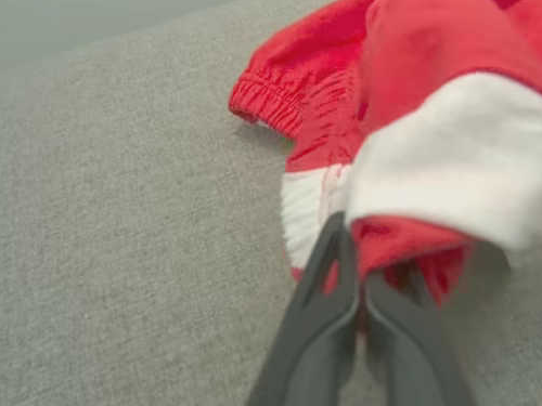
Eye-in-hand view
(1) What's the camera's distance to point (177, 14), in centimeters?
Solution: 68.5 cm.
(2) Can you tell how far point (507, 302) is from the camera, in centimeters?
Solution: 16.2 cm.
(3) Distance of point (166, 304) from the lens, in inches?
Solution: 7.6 in.
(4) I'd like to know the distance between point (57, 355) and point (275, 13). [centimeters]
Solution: 25.3 cm.
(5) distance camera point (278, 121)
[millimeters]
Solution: 228 mm.
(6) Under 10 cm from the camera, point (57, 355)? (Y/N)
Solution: N.
